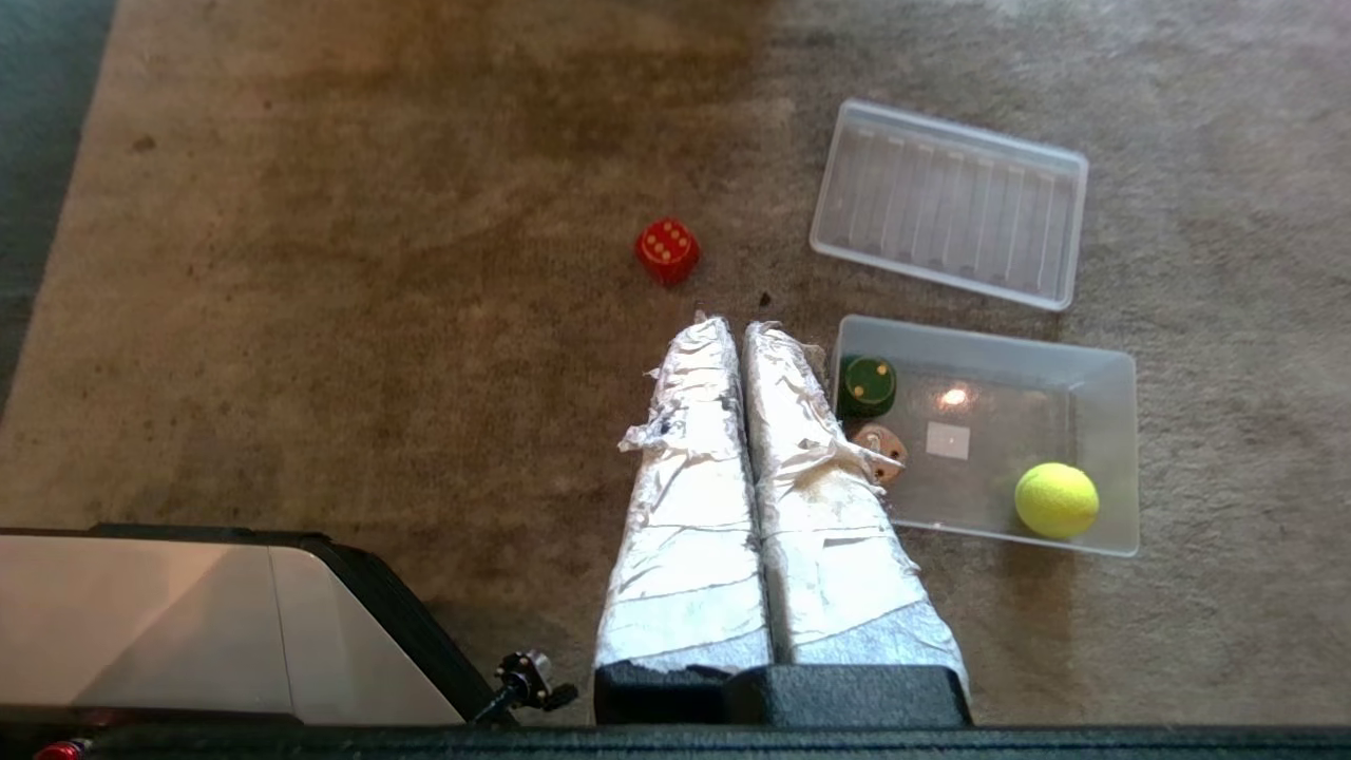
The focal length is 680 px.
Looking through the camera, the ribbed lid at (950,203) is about 72.0 cm away.
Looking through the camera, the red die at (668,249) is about 66.3 cm away.
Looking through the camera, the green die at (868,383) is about 61.7 cm away.
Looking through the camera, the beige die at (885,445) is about 60.8 cm away.
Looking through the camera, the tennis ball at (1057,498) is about 59.3 cm away.
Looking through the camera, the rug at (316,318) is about 69.5 cm away.
